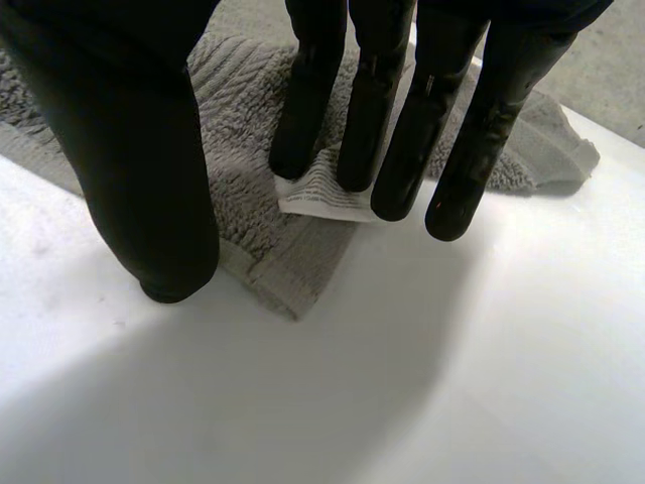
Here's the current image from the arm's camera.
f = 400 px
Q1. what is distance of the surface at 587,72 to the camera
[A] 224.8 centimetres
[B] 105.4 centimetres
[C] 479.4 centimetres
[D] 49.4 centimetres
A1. [D]

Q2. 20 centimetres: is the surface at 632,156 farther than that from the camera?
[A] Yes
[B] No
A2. [A]

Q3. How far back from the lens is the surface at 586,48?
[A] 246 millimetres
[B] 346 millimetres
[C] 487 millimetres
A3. [C]

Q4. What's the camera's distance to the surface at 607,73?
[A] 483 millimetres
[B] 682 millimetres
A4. [A]

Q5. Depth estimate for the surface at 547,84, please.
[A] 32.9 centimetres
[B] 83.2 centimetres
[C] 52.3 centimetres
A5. [C]

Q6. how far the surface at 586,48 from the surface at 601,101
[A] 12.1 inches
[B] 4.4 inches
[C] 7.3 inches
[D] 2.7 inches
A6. [D]

